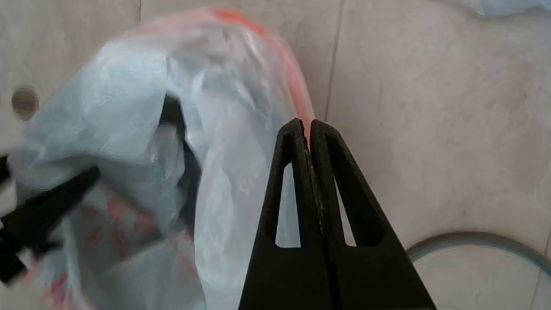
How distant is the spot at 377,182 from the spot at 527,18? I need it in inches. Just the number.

10.5

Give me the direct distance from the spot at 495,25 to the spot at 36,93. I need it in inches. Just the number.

28.0

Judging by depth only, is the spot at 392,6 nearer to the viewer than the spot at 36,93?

yes

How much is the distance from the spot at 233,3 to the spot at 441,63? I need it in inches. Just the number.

11.5

